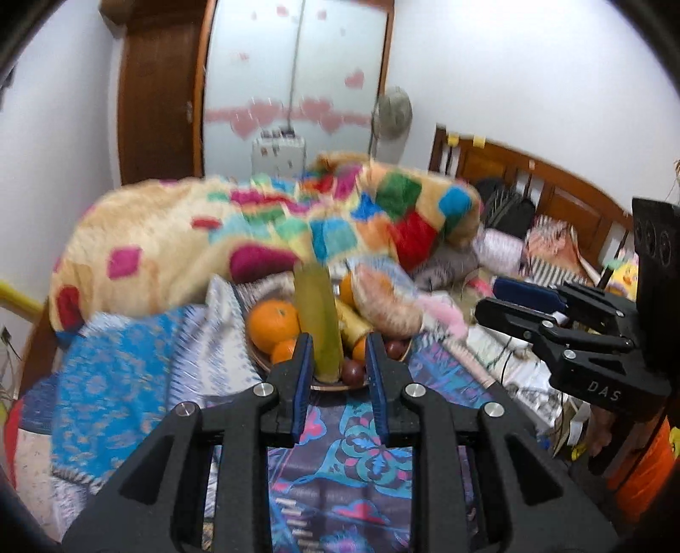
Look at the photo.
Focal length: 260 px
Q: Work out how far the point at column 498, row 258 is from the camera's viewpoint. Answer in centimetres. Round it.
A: 84
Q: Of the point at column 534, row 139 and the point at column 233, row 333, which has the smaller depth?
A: point at column 233, row 333
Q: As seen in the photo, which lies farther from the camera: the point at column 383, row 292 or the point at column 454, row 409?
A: point at column 383, row 292
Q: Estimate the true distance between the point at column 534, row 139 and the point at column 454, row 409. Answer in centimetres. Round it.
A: 145
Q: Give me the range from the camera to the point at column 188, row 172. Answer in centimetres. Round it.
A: 207
